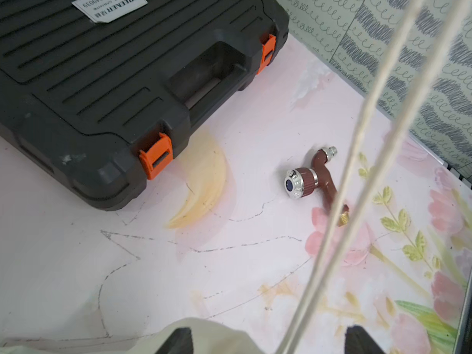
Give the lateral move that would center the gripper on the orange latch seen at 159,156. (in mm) left by 117
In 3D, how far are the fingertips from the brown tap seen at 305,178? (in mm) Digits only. 259
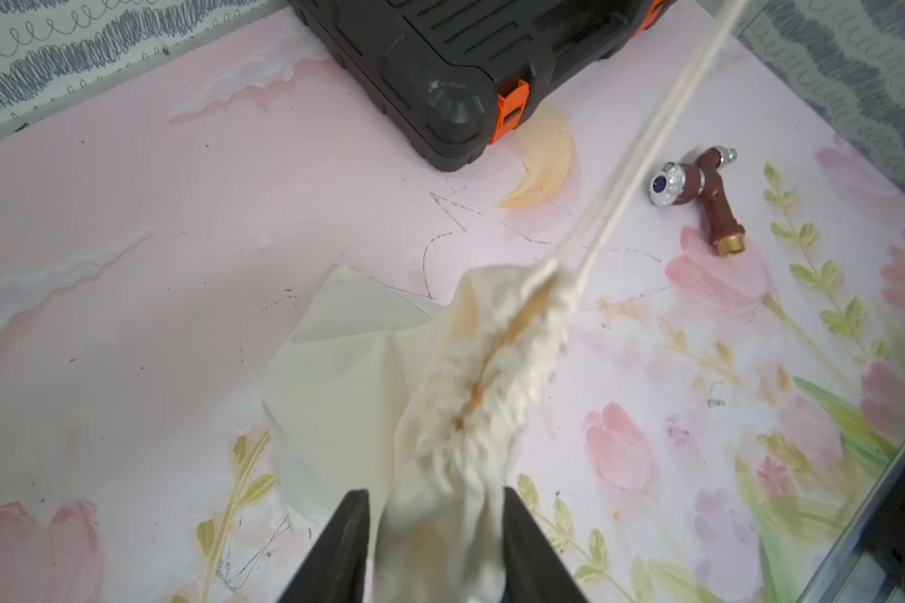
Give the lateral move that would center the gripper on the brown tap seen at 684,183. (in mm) right by 241
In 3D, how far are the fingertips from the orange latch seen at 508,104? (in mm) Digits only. 312
